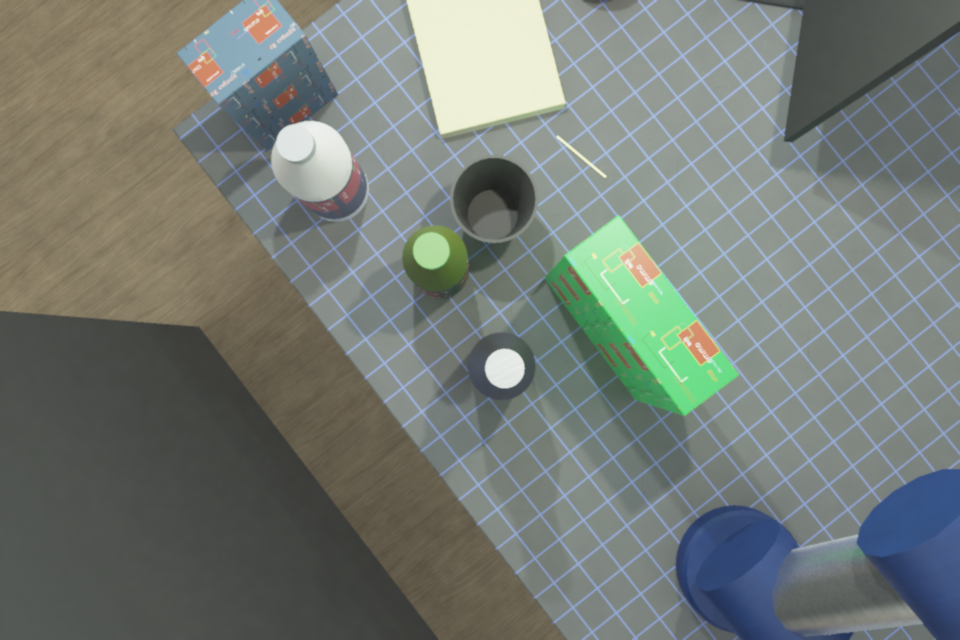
Prompt: What's the camera depth reading for the spot at pixel column 944, row 422?
Response: Maybe 88.2 cm.

Prompt: does the bottle near column 319, row 170 sit closer to the lens than the cup near column 494, row 198 does
Response: yes

Prompt: Estimate the real-world distance between the box near column 639, row 321 and the cup near column 494, row 198.
Response: roughly 27.2 cm

Prompt: Estimate how far the bottle near column 319, row 170 lies from the spot at pixel column 848, row 15 in the physical scene.
Response: ~45.3 cm

Prompt: In this picture, how far from the camera is the box near column 639, row 321?
Response: Approximately 67.3 cm.

Prompt: What's the depth to the spot at pixel column 889, row 90?
Response: I'd estimate 89.4 cm.

Prompt: I want to know how far the spot at pixel column 889, row 90 is from the spot at pixel column 237, row 66.
Response: Around 66.4 cm.

